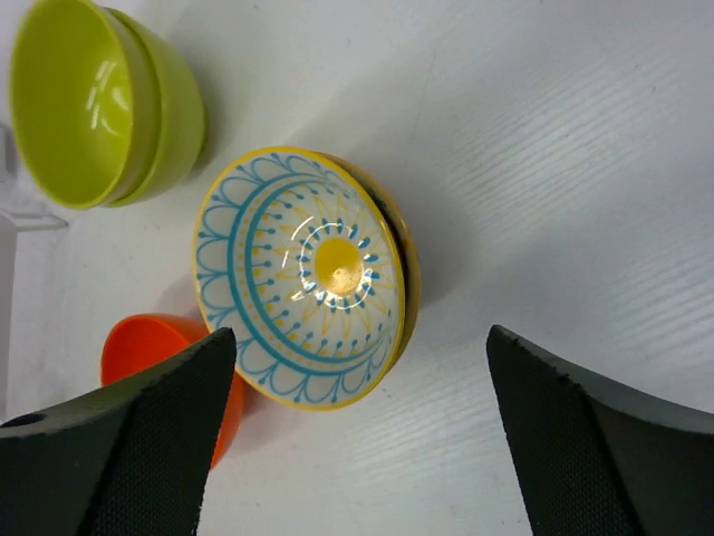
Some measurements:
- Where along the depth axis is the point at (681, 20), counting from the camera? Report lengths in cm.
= 17.4
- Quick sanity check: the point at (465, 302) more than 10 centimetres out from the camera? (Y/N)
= Y
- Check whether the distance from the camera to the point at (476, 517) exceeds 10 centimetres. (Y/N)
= Y
